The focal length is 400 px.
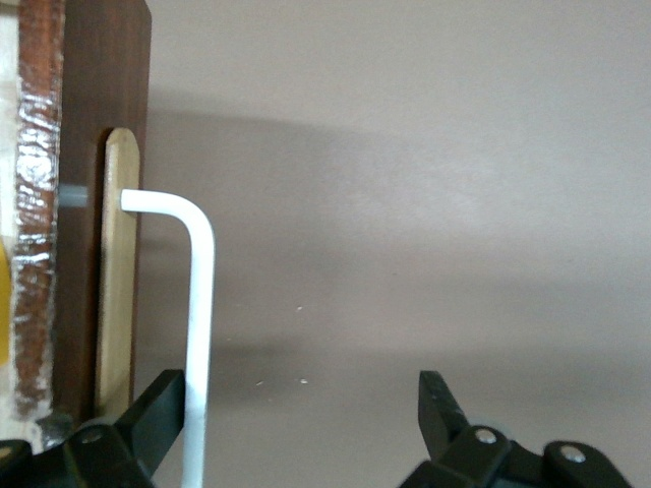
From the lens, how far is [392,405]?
29.9 cm

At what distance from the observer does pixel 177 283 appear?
0.917 feet

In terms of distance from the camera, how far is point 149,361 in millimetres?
279

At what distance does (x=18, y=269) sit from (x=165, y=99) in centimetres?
20.6

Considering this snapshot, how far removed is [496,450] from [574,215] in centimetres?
26.8

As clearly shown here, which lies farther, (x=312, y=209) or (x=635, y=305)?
(x=635, y=305)

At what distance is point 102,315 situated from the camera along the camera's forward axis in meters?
0.130

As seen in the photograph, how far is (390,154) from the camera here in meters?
0.291

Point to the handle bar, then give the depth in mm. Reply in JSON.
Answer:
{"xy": [199, 305], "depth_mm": 135}

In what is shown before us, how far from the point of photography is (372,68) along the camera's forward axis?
0.944 ft

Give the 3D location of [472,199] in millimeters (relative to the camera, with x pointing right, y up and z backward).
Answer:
(109, 37, -299)

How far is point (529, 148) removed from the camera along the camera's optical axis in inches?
11.90

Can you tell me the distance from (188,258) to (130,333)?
0.460 feet

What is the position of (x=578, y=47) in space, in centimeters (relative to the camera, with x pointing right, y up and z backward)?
(19.4, 15.6, -30.4)

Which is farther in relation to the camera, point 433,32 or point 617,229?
point 617,229

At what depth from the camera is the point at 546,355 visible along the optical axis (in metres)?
0.310

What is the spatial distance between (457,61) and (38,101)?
0.911 ft

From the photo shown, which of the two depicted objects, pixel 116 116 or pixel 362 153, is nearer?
pixel 116 116
